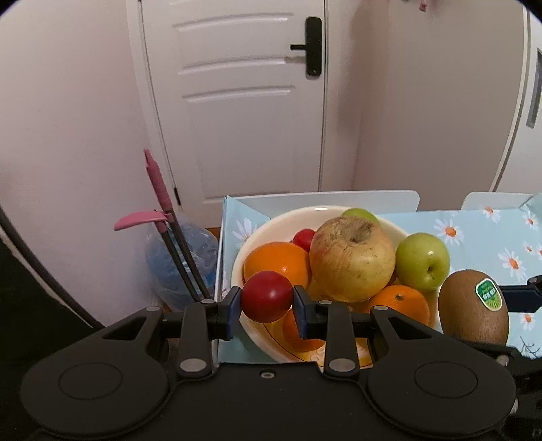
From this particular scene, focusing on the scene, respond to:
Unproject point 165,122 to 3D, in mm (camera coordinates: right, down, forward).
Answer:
(-471, -512, 1011)

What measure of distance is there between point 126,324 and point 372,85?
1.15 m

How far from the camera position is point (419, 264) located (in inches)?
7.03

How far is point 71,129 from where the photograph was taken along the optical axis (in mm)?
499

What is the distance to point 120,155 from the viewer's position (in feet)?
2.62

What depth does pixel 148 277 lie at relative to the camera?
1.01m

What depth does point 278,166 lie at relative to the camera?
121.4 cm

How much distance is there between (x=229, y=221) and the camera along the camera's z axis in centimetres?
25.8

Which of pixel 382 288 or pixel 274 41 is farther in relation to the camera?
pixel 274 41

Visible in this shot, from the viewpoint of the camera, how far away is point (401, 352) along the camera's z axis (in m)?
0.06

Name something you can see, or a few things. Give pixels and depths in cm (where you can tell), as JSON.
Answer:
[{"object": "small red fruit", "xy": [304, 237]}, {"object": "cream bowl", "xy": [271, 226], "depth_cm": 26.9}, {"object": "large yellowish apple", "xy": [352, 258], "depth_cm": 17.1}, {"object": "blue bag", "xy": [183, 258]}, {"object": "white door", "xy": [237, 102], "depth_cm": 98.6}]

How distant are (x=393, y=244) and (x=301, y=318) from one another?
197 millimetres

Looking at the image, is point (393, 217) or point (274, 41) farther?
point (274, 41)

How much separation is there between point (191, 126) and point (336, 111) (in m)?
0.67

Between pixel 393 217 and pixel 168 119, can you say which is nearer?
pixel 393 217

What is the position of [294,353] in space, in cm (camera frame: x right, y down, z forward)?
(2.2, 9.6, 18.8)

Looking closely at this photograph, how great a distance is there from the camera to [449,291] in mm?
117

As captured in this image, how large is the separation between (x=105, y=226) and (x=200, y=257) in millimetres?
341
